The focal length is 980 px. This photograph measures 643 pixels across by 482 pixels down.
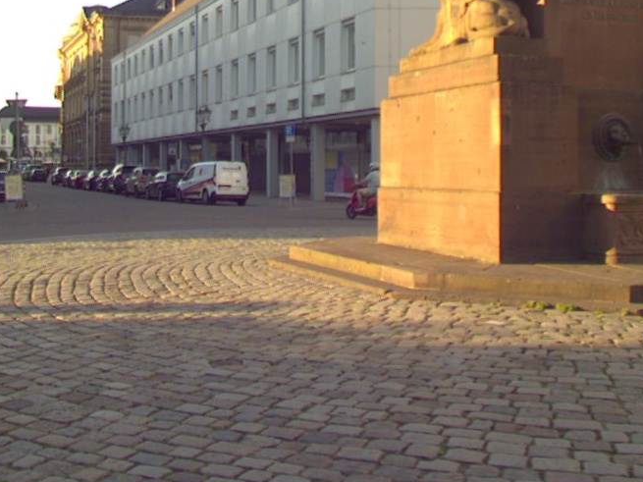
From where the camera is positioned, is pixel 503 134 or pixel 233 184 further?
pixel 233 184

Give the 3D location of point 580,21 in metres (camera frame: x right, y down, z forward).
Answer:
(2.88, -2.40, 11.14)

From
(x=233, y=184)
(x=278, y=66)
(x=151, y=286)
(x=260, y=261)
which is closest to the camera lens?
(x=151, y=286)

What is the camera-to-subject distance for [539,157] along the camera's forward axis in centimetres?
1038

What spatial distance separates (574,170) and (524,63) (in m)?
1.20

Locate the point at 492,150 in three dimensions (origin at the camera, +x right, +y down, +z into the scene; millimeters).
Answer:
(1754, -932, 10410)

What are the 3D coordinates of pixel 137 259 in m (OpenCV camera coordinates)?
(-2.79, 0.27, 14.68)

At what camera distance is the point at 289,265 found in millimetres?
12154

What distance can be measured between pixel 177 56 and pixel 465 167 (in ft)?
190

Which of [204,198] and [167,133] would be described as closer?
[204,198]

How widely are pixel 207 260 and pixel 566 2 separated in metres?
5.99

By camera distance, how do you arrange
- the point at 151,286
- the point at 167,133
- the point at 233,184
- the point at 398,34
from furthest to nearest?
the point at 167,133, the point at 233,184, the point at 398,34, the point at 151,286

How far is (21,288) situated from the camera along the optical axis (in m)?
11.3

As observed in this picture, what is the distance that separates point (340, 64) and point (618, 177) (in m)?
29.7

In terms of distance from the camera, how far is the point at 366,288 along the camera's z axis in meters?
9.93

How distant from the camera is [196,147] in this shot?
244 feet

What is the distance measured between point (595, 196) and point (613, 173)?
1.03 metres

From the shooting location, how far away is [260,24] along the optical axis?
49592mm

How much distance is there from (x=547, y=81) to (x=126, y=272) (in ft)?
18.9

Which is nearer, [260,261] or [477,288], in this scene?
[477,288]

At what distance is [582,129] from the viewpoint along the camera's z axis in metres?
10.6

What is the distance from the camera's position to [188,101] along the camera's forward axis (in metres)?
63.8

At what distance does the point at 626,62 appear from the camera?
11.4 metres
